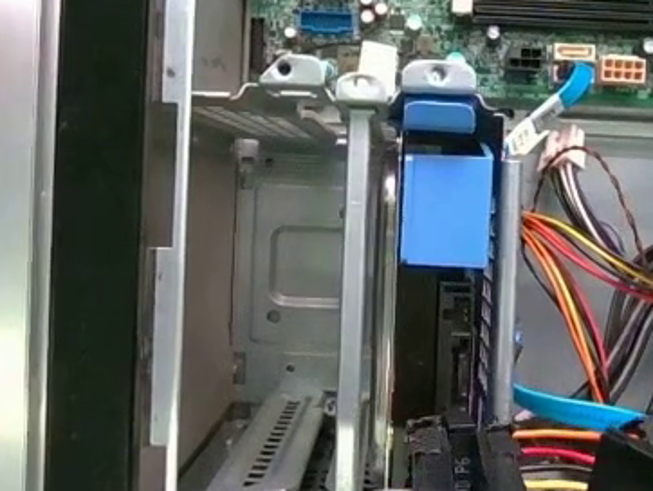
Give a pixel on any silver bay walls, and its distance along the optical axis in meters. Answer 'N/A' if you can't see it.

column 356, row 280, 0.173 m

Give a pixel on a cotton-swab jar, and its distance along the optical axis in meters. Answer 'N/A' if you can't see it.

N/A

